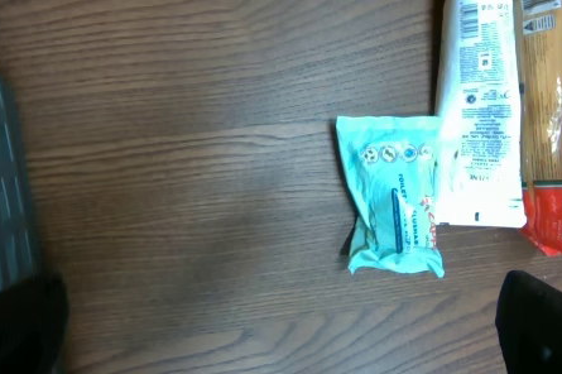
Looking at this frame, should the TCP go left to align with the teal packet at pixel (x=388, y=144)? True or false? false
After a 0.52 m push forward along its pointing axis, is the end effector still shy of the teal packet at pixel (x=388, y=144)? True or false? false
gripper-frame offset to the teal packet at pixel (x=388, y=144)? 0.089 m right, 0.069 m down, 0.222 m forward
